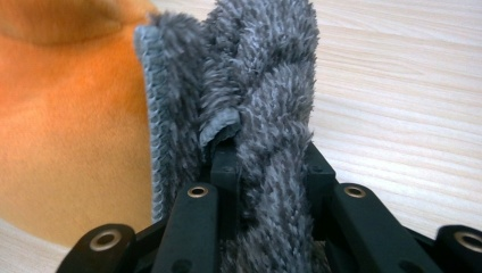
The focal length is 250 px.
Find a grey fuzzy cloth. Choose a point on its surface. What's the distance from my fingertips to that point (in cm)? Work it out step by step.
Where the fingertips would meet: at (260, 150), depth ~ 11.2 cm
Grey fuzzy cloth: at (227, 65), depth ~ 9.1 cm
Ahead = object depth - fingertip depth = 9.1 - 11.2 = -2.1 cm
Right of the fingertips ~ -1.3 cm
Down from the fingertips ~ -3.3 cm
Distance = sqrt(ahead**2 + right**2 + down**2) = sqrt((-2.1)**2 + (-1.3)**2 + (-3.3)**2) = 4.1 cm
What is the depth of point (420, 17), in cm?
27.0
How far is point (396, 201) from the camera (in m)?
0.171
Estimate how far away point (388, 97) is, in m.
0.218
